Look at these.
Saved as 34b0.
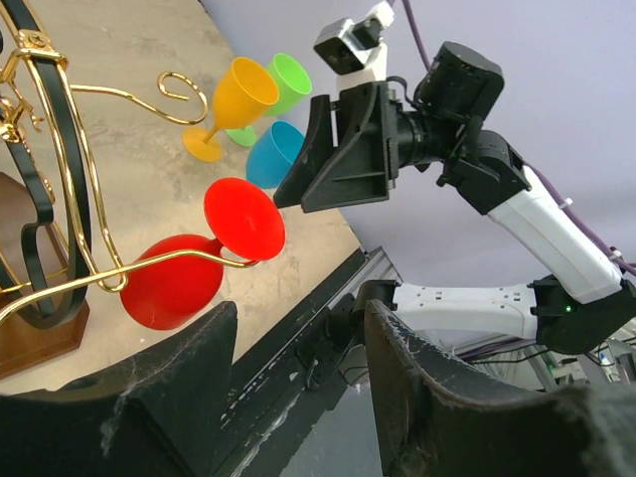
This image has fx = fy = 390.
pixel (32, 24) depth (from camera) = 21.9 cm
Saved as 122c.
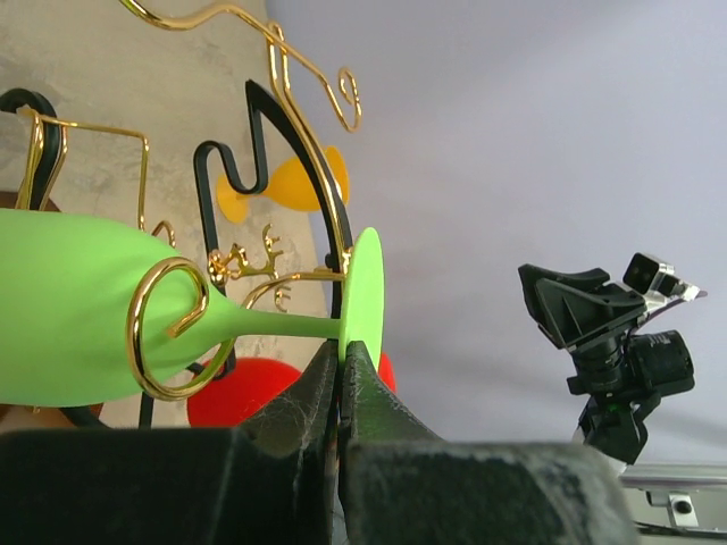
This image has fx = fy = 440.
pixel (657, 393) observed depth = 51.2 cm
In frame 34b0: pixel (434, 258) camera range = 87.7 cm
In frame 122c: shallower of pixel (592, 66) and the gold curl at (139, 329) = the gold curl at (139, 329)
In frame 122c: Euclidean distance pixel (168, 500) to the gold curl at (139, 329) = 13.6 cm
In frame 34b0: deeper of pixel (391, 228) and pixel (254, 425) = pixel (391, 228)
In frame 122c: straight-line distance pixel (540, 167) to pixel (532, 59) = 18.2 cm
